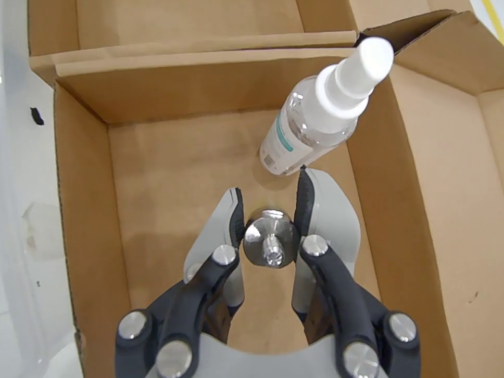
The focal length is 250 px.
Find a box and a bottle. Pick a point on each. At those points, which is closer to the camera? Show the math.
Box: at (441, 171), depth ≈ 19.6 cm
Bottle: at (318, 116), depth ≈ 11.8 cm
Comparison: 11.8 < 19.6
Closer: bottle
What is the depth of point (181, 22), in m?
0.223
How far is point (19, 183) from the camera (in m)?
0.180
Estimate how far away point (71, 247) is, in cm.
12.5
